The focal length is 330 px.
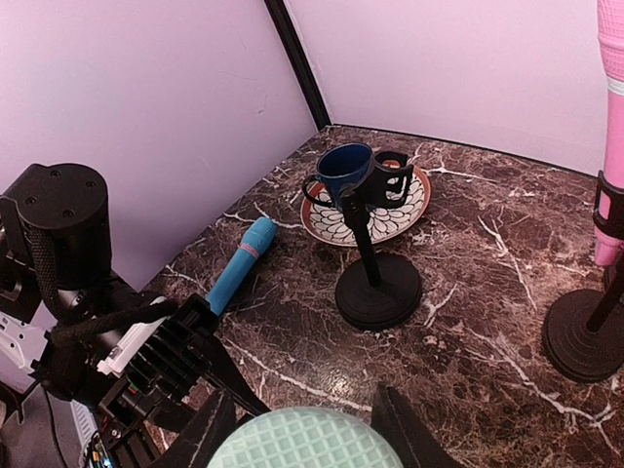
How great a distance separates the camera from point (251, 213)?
0.650 metres

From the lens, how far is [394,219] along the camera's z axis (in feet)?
1.591

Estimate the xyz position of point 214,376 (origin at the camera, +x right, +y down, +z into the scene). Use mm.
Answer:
(-54, 86, 185)

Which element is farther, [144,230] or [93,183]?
[144,230]

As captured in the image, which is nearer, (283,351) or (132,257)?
(283,351)

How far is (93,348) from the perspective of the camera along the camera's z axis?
0.606 ft

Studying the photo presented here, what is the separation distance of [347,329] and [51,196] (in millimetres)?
344

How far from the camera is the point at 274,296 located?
476 mm

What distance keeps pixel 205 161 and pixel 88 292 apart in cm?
53.9

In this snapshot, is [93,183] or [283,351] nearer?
[93,183]

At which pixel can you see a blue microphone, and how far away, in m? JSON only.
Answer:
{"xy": [239, 263], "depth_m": 0.507}

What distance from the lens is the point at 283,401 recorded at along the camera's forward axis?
0.355 m

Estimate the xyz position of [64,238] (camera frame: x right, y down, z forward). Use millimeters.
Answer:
(-127, 2, 147)

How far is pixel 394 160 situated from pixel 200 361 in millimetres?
254

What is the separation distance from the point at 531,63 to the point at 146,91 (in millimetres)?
669

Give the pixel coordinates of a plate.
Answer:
[409, 210]

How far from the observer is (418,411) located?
0.964 feet

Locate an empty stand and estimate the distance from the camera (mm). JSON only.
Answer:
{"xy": [375, 283], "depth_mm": 398}

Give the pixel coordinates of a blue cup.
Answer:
(341, 166)

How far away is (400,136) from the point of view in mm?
655

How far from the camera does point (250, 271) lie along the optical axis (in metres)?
0.531
